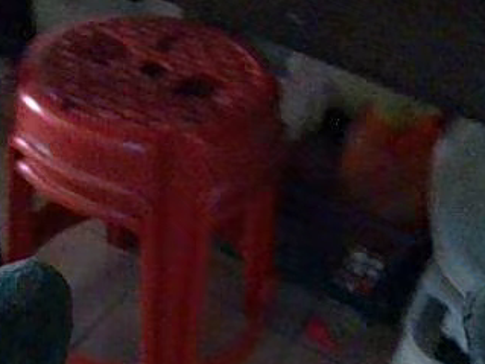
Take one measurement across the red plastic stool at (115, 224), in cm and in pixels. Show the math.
Real size ~ 33.4 cm
Edge pixels: (12, 216), (272, 237)
Size in pixels = sqrt((272 - 12)**2 + (237 - 216)**2) = 261 px
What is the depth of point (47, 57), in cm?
65.1
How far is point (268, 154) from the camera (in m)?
0.659
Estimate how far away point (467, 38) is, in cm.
30.8
